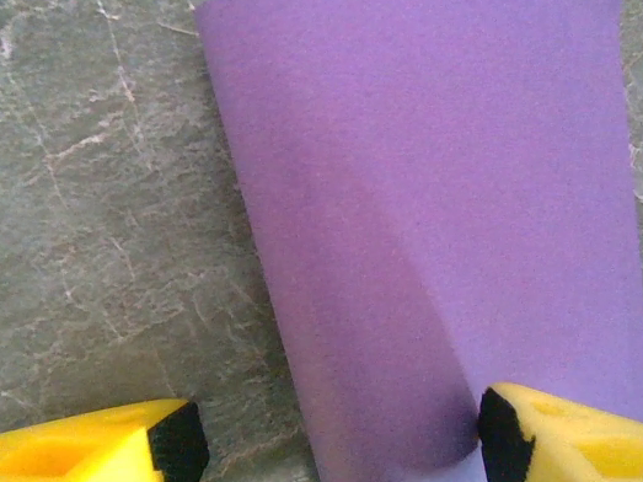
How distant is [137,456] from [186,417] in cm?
1.4

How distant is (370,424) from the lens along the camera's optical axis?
9.4 centimetres

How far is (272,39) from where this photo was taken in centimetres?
8.3

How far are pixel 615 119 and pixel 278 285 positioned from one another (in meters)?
0.088

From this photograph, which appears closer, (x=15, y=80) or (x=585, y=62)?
(x=15, y=80)

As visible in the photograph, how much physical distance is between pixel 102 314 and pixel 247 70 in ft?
0.166

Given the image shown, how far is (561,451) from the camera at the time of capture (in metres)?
0.065

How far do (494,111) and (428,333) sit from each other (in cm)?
4.8

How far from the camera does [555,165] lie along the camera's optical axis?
107 mm

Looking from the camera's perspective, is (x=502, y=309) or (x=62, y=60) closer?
(x=62, y=60)

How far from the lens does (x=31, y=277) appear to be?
8.3 cm

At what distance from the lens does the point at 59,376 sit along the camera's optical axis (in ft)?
0.283

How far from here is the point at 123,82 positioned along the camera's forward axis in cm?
8.4

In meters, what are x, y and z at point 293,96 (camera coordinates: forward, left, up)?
(0.084, 0.005, 0.025)

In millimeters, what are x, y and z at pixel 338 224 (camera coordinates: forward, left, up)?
(89, -3, 3)

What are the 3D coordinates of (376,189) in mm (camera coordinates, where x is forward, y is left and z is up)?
(92, -11, 10)

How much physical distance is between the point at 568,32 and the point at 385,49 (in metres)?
0.046

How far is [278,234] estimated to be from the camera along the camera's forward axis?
88 mm

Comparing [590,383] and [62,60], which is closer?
[62,60]

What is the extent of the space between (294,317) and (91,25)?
62 mm

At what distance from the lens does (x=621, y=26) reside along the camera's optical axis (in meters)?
0.110
